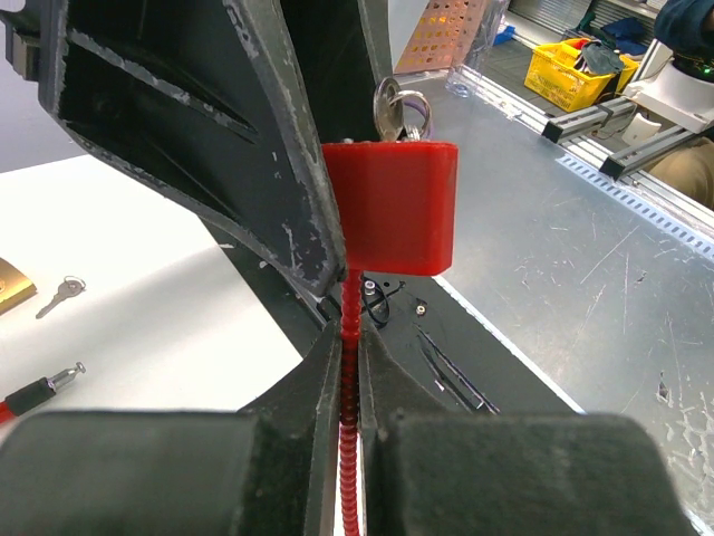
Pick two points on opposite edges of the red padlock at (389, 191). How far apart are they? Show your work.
Real span ≈ 2.9 cm
Edge pixels: (389, 142), (389, 271)
Span in pixels = 271 − 142 = 129 px
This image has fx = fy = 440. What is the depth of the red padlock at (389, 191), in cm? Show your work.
Depth = focal length × real span / span in pixels = 440 × 2.9 / 129 = 9.9 cm
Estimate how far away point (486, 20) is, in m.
0.752
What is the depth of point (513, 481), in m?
0.031
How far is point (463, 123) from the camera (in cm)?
69.6
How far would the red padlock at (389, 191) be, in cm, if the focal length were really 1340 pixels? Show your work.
Depth = focal length × real span / span in pixels = 1340 × 2.9 / 129 = 30.1 cm
